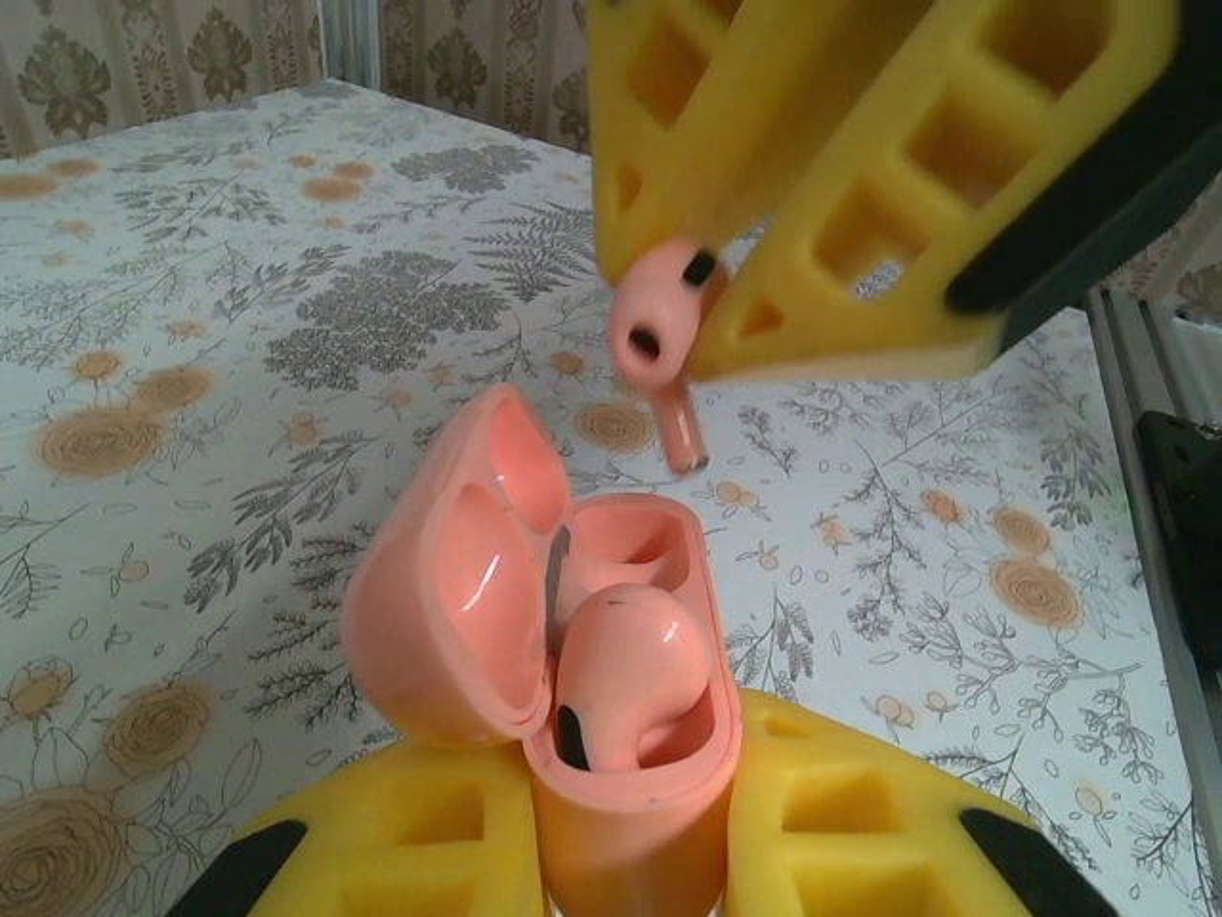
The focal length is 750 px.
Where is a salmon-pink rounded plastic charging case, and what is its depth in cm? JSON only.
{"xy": [617, 854], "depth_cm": 6.6}
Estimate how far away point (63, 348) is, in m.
0.343
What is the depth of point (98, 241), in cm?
41.9
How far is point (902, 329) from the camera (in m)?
0.076
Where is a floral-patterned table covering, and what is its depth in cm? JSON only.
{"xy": [256, 295], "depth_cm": 40.4}
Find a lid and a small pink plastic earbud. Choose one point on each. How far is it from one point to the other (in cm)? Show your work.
Lid: at (443, 621), depth ≈ 5.8 cm
Small pink plastic earbud: at (634, 667), depth ≈ 6.8 cm
Offset across the image ≈ 1.7 cm
Depth offset = 6.8 − 5.8 = 1.0 cm
Distance = √(offset across the image² + depth offset²) = √(1.7² + 1.0²) = 2.0 cm
